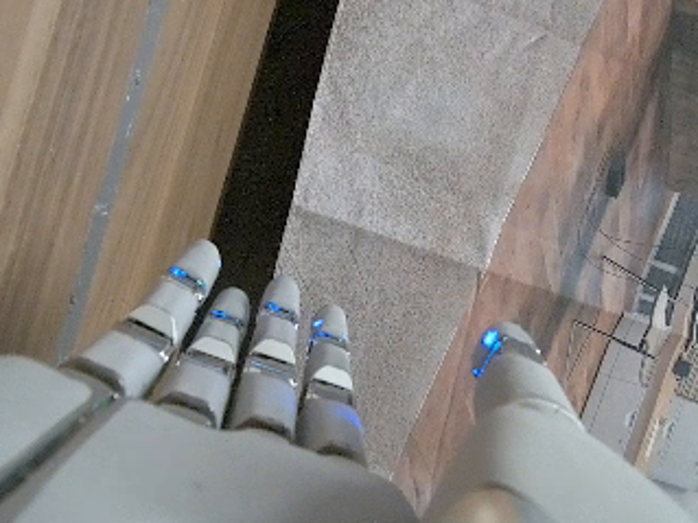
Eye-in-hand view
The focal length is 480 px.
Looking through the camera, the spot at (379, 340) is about 0.462 m away.
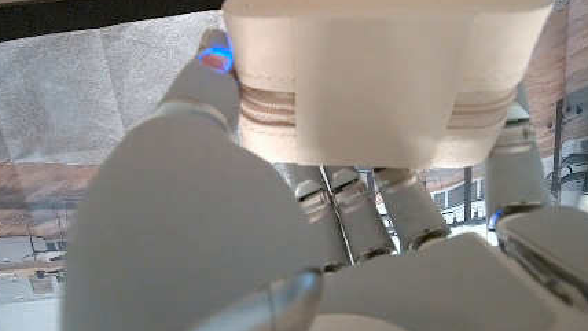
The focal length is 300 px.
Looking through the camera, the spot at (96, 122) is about 0.594 m away.
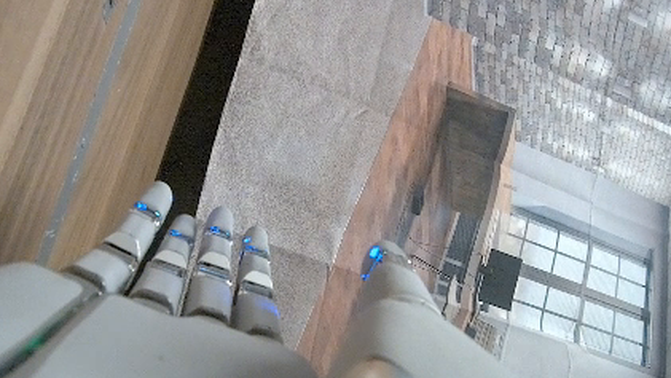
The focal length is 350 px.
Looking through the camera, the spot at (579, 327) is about 0.608 m away.
